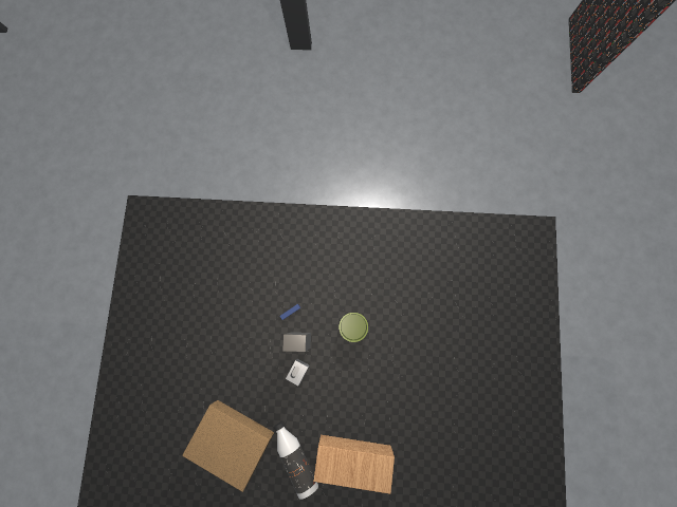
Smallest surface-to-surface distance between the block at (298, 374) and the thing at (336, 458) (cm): 16 centimeters
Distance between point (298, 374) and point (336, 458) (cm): 25 centimeters
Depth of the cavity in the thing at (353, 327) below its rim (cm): 6 centimeters
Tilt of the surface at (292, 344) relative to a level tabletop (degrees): 0°
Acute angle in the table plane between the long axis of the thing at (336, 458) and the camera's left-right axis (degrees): 8°
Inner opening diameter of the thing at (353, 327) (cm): 8 centimeters
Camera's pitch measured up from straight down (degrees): 10°
